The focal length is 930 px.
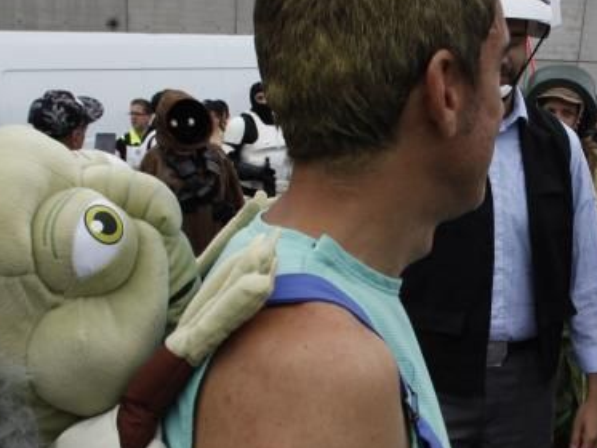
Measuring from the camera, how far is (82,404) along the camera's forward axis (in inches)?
38.3

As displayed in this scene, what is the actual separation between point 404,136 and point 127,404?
0.39 m

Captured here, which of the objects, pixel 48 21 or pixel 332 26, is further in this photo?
pixel 48 21

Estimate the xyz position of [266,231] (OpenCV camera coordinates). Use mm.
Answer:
(-32, 9, 1058)

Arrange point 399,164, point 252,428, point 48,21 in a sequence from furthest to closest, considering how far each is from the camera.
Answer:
point 48,21
point 399,164
point 252,428

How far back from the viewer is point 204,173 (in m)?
5.32

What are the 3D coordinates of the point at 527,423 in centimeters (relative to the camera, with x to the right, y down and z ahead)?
(63, 55, 248)

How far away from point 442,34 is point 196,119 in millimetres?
4465

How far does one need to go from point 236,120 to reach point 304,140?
769cm

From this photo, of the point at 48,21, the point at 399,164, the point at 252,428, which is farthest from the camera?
the point at 48,21

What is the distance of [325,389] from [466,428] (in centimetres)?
166

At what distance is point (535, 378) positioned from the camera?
248cm

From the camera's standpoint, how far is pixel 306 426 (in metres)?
0.82

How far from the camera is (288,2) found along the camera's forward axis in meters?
1.00

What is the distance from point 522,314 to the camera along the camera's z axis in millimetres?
2452

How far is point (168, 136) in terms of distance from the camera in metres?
5.35

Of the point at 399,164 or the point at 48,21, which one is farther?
the point at 48,21

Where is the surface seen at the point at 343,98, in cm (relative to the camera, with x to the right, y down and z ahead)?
(5, -13, 97)

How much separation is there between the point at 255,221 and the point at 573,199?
1.59 m

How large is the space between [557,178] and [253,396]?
1814mm

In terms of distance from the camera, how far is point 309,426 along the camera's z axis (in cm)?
82

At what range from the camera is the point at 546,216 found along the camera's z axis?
2.45 metres
